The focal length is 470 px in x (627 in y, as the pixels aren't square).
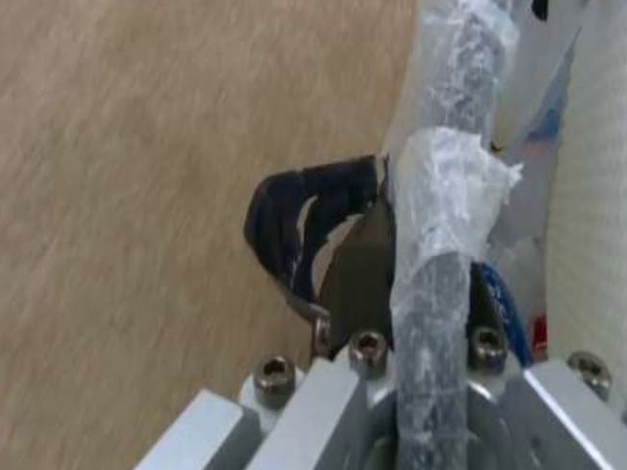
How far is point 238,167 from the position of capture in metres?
0.385

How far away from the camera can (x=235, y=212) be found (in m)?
0.376

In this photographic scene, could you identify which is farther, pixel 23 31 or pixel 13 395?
pixel 23 31

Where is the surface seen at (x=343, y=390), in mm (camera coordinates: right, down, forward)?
(6, 21, 85)

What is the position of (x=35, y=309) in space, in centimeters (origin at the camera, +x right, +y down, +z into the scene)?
(-18.6, 3.8, 33.0)

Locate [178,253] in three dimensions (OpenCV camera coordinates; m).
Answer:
(-0.100, 0.010, 0.358)

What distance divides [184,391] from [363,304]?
10.17 inches

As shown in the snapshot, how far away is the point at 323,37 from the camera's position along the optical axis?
436 mm

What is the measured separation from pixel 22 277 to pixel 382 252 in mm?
303

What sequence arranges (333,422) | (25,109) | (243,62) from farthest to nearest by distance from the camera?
(243,62), (25,109), (333,422)

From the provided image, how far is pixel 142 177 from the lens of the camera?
36.7 cm

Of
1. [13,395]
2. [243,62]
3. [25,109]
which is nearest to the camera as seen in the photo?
[13,395]

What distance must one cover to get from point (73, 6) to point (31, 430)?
0.245m

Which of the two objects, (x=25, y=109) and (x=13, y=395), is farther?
(x=25, y=109)

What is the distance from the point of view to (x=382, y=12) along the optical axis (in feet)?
1.511

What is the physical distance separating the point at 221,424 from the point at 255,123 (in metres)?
0.332

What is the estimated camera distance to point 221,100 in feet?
1.302

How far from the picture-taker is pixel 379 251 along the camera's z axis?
0.121 m

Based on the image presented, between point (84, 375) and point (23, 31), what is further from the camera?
point (23, 31)

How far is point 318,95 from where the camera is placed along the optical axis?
16.49 inches

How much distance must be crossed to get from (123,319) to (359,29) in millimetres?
285

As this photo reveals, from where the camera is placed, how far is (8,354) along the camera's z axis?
0.320 metres

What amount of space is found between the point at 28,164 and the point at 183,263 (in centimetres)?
12.1
